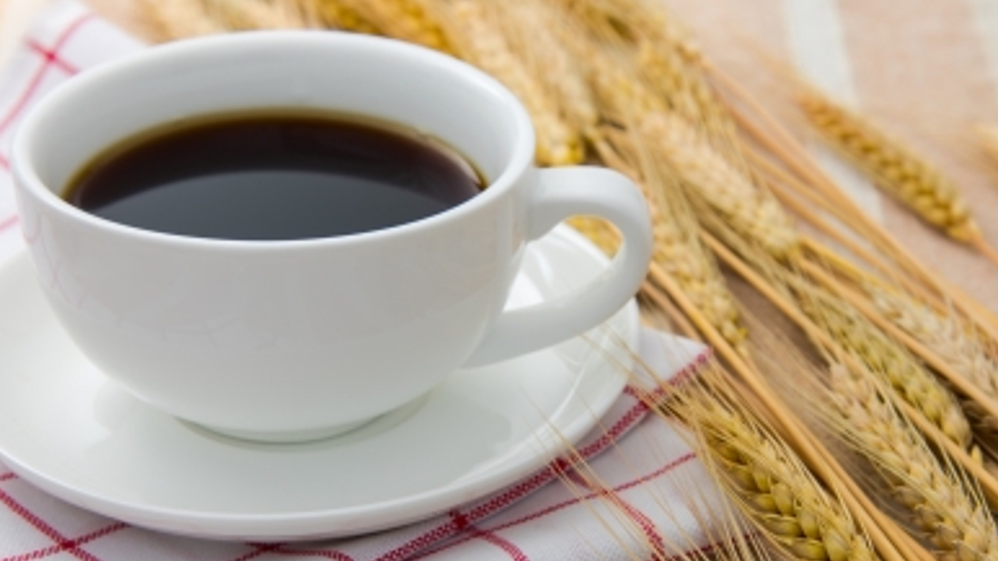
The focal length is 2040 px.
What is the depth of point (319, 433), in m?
0.420
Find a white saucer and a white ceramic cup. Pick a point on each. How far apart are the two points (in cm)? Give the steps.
White saucer: pixel (254, 476), depth ≈ 41.0 cm
White ceramic cup: pixel (308, 290), depth ≈ 38.3 cm
Offset across the image ≈ 3.9 cm
Depth offset = 41.0 − 38.3 = 2.7 cm
Straight-line distance = √(offset across the image² + depth offset²) = √(3.9² + 2.7²) = 4.7 cm
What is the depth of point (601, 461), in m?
0.438
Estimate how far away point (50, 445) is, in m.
0.411
